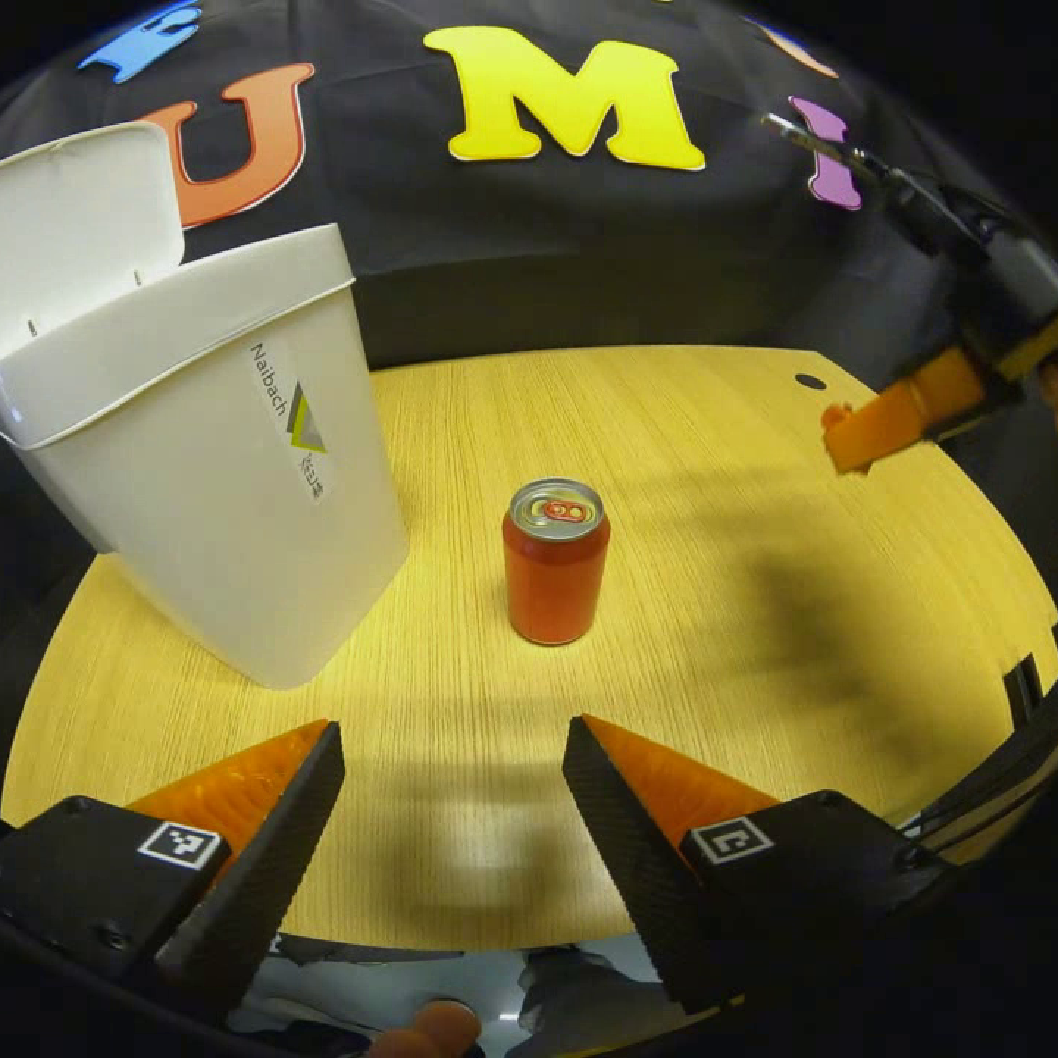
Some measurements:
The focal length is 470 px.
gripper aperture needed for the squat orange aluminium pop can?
Close to 52 millimeters.

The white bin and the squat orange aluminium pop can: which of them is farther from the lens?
The squat orange aluminium pop can, I'd say.

